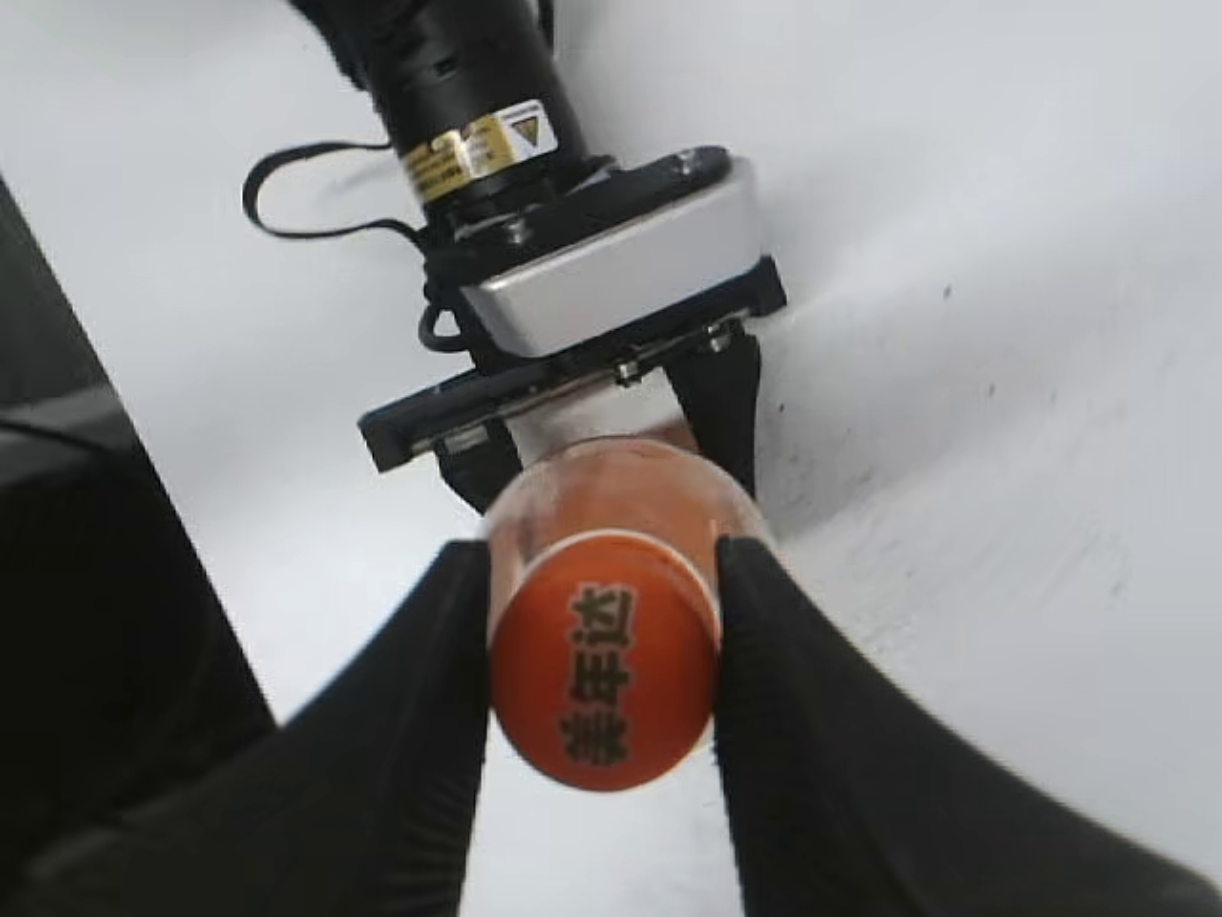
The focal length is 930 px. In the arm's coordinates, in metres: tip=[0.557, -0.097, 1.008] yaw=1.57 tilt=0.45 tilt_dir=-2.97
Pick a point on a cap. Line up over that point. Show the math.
Cap: pixel (602, 658)
Going straight down, the gripper lands at: (606, 619)
Gap right in the picture ≈ 0.001 m
Gap up in the picture ≈ -0.002 m
Picture right, in the arm's axes = (cos(yaw), sin(yaw)) = (cos(1.57), sin(1.57)) = (0.001, 1.000)
Picture up, in the arm's axes = (-sin(yaw), cos(yaw)) = (-1.000, 0.001)
Move = gap right · picture right + gap up · picture up = 0.001 · (0.001, 1.000) + (-0.002) · (-1.000, 0.001) = (0.002, 0.001) m
New position = tip + move = (0.557, -0.097) + (0.002, 0.001) = (0.559, -0.096) m
Length of the move = √(0.002² + 0.001²) = 0.002 m
Lined up before moving (within 0.02 m)? 0.002 < 0.02, so yes
